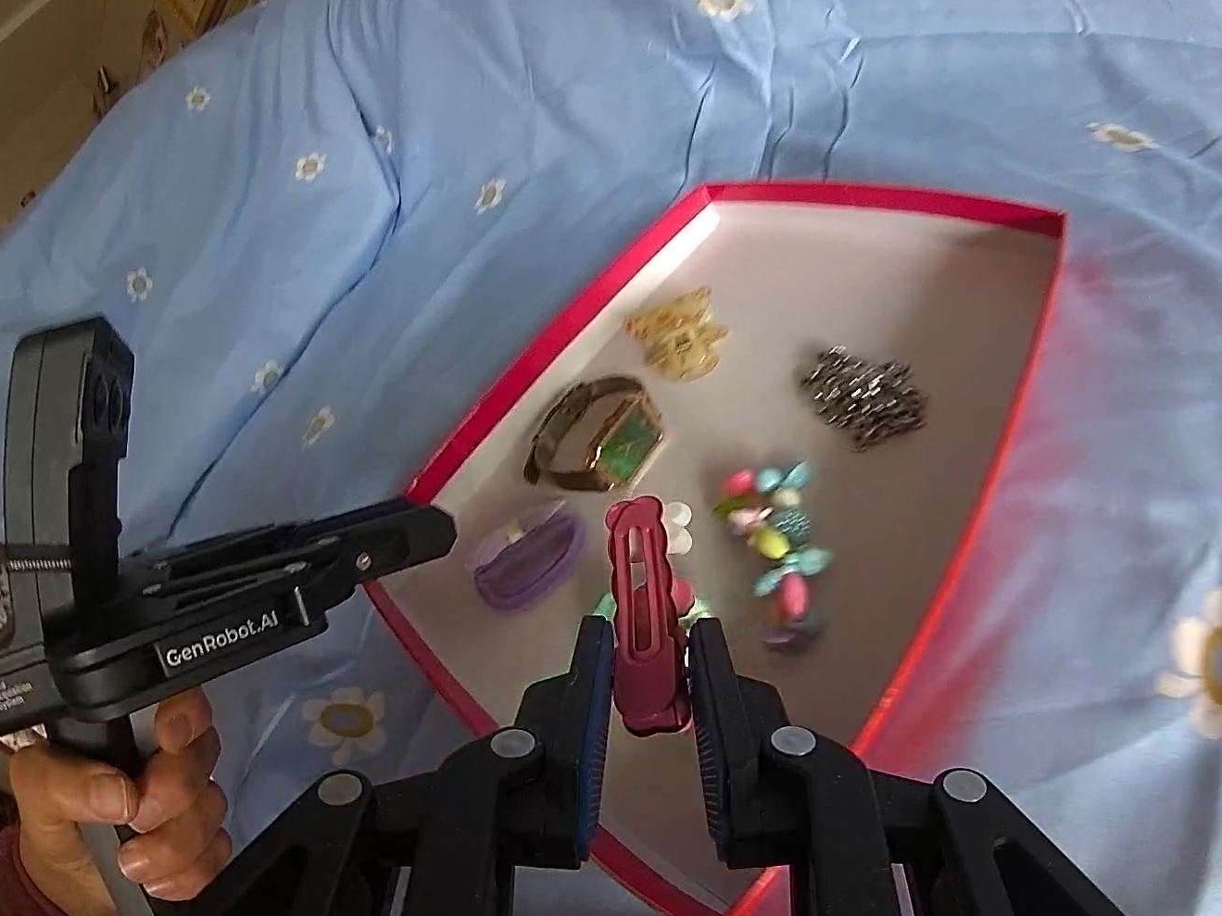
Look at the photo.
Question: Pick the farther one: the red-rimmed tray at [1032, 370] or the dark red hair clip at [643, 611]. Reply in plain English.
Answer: Between the red-rimmed tray at [1032, 370] and the dark red hair clip at [643, 611], the greater distance from the camera belongs to the red-rimmed tray.

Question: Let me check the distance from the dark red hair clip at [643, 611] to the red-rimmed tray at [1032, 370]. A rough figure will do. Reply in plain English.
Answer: In the real scene, the dark red hair clip at [643, 611] and the red-rimmed tray at [1032, 370] are separated by 13 centimeters, point to point.

